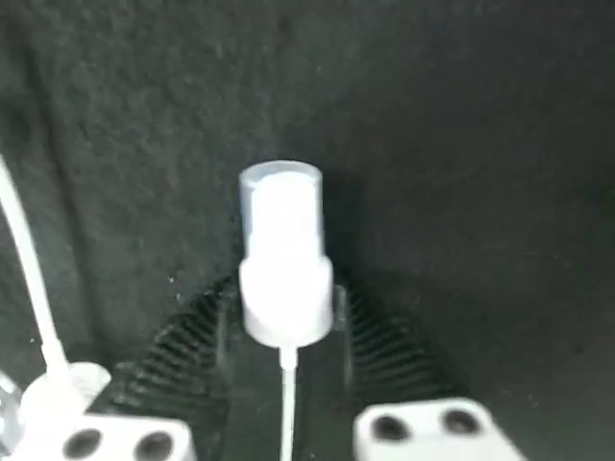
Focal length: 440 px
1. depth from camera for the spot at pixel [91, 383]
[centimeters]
13.3cm
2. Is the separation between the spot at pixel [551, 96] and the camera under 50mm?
no
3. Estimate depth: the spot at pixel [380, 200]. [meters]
0.112m
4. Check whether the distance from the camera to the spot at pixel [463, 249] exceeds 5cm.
yes
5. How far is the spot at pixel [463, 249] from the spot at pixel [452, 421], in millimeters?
51mm
